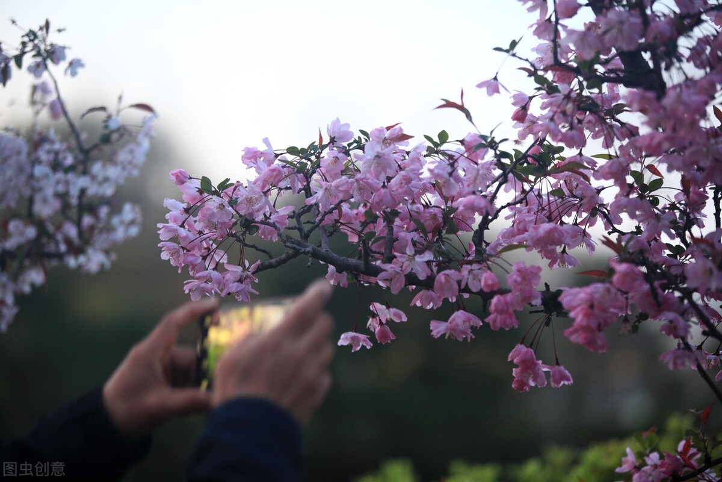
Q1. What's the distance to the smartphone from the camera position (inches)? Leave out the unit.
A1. 33.5

